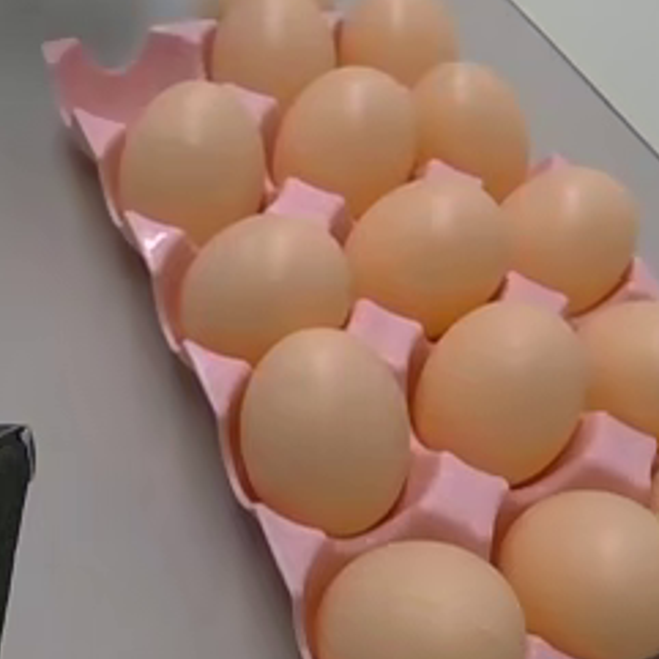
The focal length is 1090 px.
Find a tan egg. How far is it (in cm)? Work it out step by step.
Pixel: (430, 247)
Opposite edges: (380, 202), (480, 302)
Apparent span = sqrt((480 - 380)^2 + (302 - 202)^2) = 141 px
Real span ≈ 3.8 cm
Depth = focal length * real span / apparent span = 1090 * 3.8 / 141 = 29.4 cm
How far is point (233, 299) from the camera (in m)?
0.257
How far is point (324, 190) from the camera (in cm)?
30.0
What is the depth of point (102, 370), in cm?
29.1
